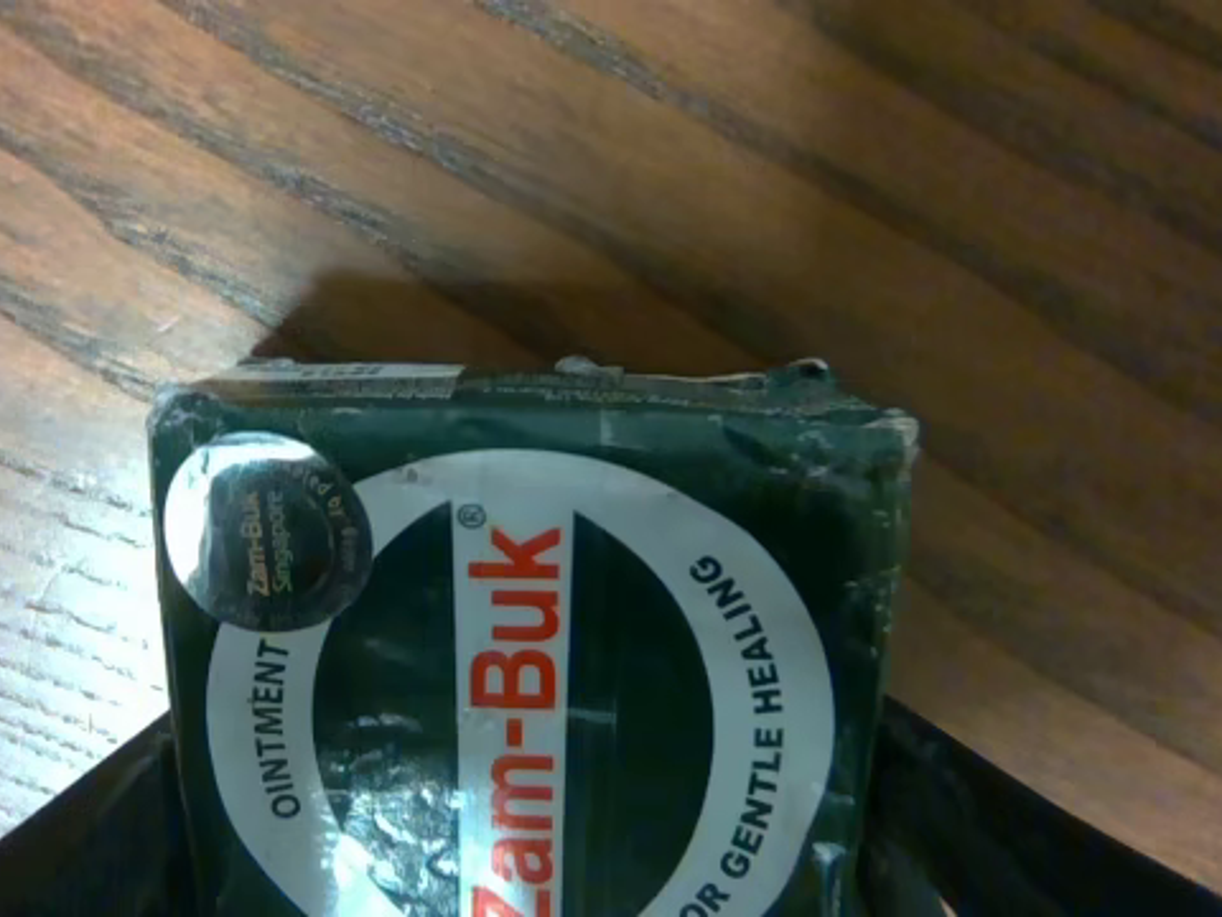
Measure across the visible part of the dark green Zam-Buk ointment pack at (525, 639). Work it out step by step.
Physical span ≈ 5.9 cm
Endpoints: (169, 639), (884, 639)
Apparent span = 884 - 169 = 715 px
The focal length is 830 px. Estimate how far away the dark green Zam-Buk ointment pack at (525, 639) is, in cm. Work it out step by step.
Depth = focal length * physical span / apparent span = 830 * 5.9 / 715 = 6.8 cm
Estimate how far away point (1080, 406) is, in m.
0.087
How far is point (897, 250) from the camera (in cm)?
8.4
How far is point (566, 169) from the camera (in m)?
0.083
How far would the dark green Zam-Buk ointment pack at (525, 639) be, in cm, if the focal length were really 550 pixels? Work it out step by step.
Depth = focal length * physical span / apparent span = 550 * 5.9 / 715 = 4.5 cm
